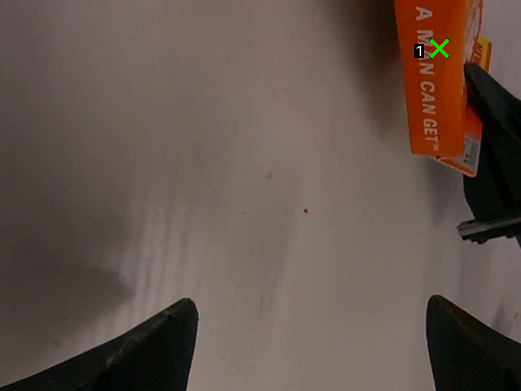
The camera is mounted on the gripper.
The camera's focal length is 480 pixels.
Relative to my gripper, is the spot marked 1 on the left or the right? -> right
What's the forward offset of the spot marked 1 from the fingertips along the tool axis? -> about 4 inches
